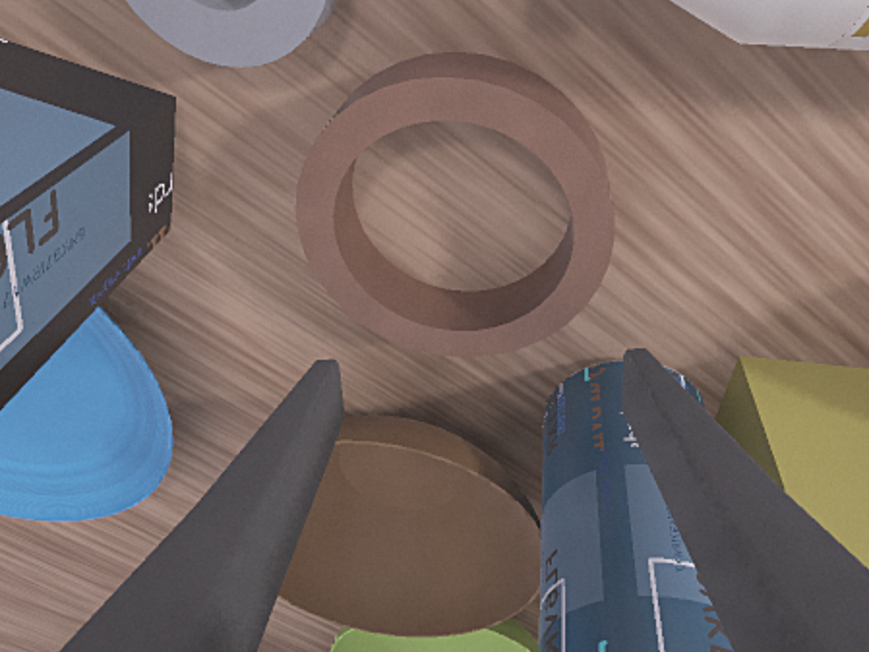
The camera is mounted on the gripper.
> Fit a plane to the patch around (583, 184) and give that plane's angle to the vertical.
approx. 90 deg
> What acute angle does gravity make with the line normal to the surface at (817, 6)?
approx. 35 deg
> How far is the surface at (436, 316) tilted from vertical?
approx. 0 deg
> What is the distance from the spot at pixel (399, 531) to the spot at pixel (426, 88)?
approx. 9 inches
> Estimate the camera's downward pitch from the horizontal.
approx. 50 deg
